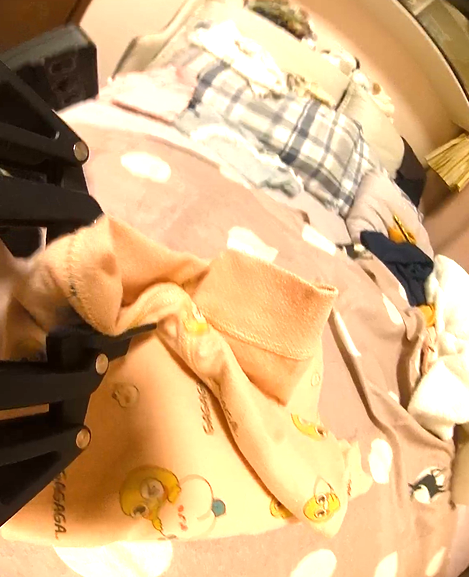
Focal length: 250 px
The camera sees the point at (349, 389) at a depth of 26.9cm.
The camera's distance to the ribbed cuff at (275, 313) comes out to 12.3cm.
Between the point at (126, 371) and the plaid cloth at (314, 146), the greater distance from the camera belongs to the plaid cloth at (314, 146).
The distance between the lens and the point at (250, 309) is 12.6cm.
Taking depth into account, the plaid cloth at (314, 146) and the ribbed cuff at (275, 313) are 62.7cm apart.
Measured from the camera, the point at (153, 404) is 10.9cm away.
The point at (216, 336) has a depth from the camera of 12.4cm.
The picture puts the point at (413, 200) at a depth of 94.1cm.
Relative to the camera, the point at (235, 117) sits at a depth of 50.5cm.
